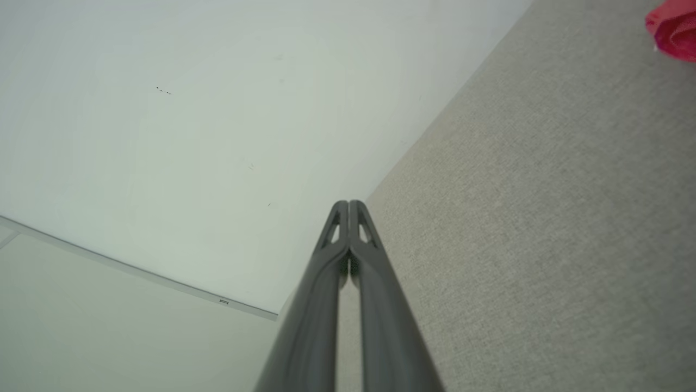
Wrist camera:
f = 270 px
Ranking the point at (217, 138) and the point at (621, 269) by distance from the camera, which comes out farther? -> point at (217, 138)
Which is farther out, the point at (222, 155) or the point at (377, 101)? -> point at (222, 155)
Is the point at (250, 32) or is the point at (334, 160) the farther one from the camera? -> point at (334, 160)
Estimate the camera's range to the point at (289, 17). [cm] Digits only. -> 53.3
Between the point at (222, 155) and the point at (217, 138), what's the distance? [cm] Digits only. -> 5.2
